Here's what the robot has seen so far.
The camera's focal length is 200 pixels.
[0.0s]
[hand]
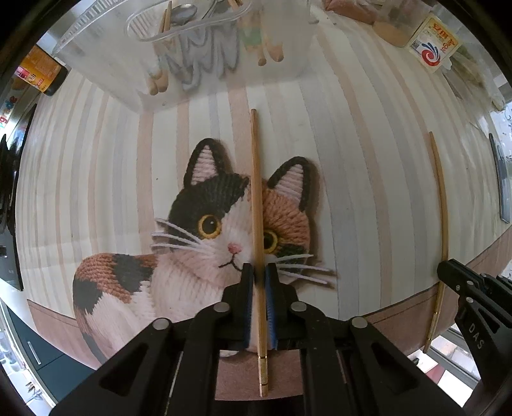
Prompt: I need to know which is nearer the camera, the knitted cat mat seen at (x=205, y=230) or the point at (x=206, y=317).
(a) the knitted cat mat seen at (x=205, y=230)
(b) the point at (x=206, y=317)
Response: b

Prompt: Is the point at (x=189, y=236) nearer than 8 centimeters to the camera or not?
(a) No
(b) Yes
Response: a

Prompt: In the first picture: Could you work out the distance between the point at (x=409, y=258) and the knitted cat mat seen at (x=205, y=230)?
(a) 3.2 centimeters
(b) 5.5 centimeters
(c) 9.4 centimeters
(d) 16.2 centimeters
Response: d

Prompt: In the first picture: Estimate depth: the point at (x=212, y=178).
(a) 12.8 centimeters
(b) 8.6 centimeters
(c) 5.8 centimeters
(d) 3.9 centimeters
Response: a

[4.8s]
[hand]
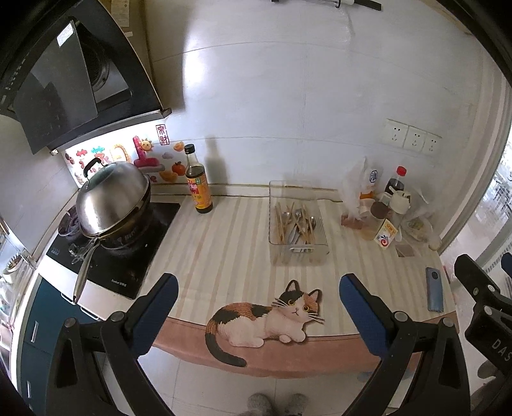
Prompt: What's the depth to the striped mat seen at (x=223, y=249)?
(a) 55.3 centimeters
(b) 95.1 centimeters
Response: a

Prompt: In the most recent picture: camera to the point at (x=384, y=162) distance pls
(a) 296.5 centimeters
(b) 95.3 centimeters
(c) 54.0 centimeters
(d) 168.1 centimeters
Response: c

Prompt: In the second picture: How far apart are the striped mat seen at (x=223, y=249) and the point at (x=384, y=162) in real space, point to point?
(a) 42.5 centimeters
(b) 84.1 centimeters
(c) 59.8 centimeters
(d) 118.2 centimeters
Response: c

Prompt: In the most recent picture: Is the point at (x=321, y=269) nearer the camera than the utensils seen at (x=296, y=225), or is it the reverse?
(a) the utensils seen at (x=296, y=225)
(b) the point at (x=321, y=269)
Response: b

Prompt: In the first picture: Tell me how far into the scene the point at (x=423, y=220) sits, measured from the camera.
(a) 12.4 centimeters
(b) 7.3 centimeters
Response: a

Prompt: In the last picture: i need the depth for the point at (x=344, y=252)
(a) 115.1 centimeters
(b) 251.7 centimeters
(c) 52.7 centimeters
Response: c

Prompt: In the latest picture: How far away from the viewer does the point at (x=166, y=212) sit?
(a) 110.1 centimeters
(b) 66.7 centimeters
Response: b

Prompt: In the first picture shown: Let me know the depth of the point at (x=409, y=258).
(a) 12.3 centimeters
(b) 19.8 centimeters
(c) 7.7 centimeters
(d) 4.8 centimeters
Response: a

